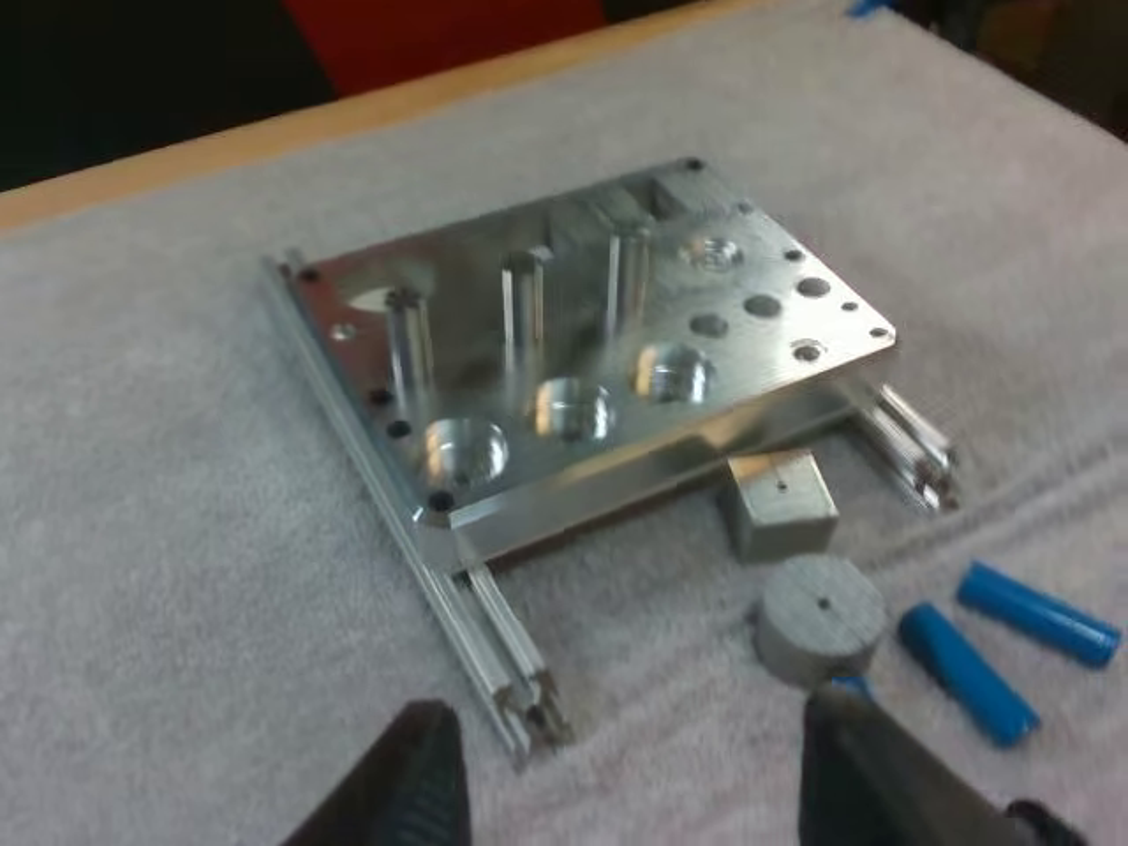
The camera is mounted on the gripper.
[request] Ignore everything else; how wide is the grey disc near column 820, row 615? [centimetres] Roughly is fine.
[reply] 5 centimetres.
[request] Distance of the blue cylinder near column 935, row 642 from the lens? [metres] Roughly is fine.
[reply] 0.44 metres.
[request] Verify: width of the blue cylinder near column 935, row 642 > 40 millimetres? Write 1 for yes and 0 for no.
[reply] 0
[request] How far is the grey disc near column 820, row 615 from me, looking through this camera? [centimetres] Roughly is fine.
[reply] 43 centimetres.
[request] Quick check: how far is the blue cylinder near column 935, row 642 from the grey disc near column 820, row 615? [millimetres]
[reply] 50 millimetres.
